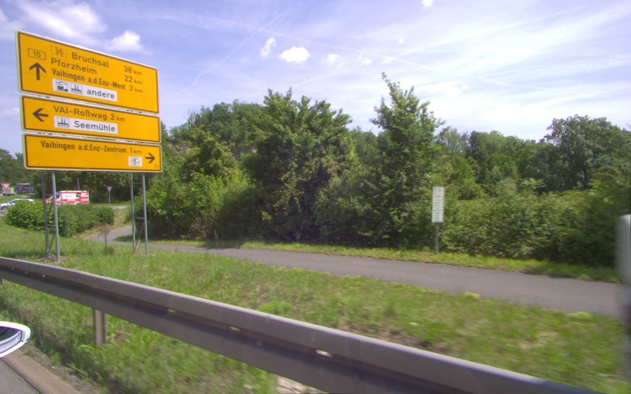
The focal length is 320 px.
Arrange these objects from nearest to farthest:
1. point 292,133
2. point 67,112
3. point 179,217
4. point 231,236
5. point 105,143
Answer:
point 67,112 < point 105,143 < point 292,133 < point 231,236 < point 179,217

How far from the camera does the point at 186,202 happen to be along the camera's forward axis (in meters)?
19.8

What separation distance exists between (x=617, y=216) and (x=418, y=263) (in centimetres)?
455

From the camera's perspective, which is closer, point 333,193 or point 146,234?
point 333,193

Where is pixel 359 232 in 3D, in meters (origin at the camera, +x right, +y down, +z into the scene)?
(1.41, 0.95, 10.61)

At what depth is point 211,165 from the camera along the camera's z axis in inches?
806

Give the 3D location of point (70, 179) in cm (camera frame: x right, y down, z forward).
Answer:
(-4429, -402, 5819)

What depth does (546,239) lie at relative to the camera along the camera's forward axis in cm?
812

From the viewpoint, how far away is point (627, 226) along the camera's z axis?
22.1ft

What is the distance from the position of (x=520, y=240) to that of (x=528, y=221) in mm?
545

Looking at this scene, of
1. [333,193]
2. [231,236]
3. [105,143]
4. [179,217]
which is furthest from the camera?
[179,217]

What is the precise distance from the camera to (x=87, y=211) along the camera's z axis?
95.8ft

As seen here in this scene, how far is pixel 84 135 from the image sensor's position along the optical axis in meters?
9.61

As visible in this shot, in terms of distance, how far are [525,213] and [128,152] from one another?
10.8 m

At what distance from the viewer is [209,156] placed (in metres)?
21.2

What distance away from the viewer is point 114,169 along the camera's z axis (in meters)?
8.37

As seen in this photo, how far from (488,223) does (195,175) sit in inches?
659

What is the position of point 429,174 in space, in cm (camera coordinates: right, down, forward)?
(386, -92, 1101)

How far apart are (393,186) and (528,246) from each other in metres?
4.15

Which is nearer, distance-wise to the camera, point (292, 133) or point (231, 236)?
point (292, 133)

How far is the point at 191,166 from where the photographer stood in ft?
67.4

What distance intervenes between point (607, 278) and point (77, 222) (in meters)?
30.7
